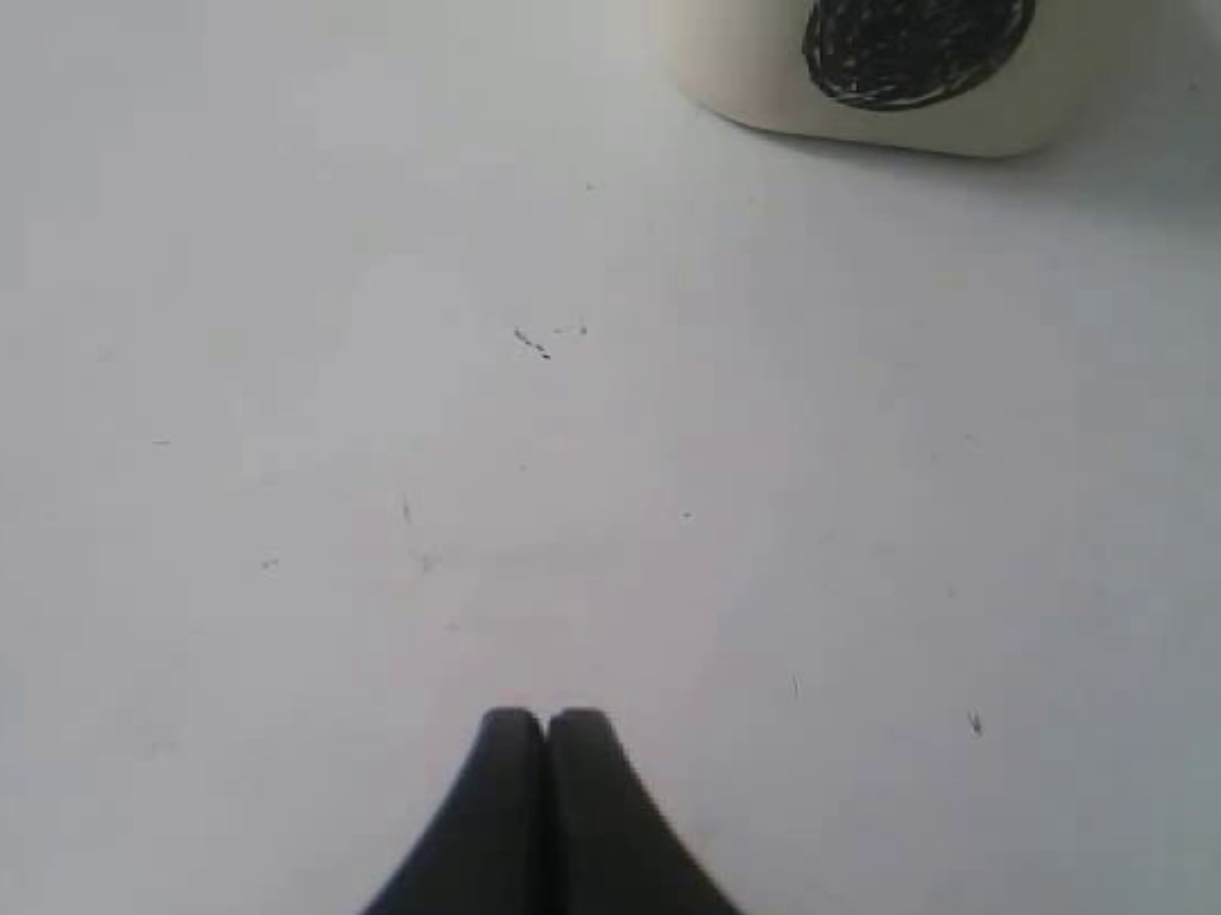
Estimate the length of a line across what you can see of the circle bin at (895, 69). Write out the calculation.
True span ≈ 13.6 cm
Opposite edges: (676, 78), (1093, 78)
Apparent span = 1093 − 676 = 417 px
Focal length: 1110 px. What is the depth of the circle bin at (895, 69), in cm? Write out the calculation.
Depth = focal length × true span ÷ apparent span = 1110 × 13.6 ÷ 417 = 36.2 cm
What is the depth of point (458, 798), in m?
0.096
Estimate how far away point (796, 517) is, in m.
0.290
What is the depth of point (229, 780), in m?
0.227
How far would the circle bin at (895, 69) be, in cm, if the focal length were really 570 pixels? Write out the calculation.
Depth = focal length × true span ÷ apparent span = 570 × 13.6 ÷ 417 = 18.6 cm
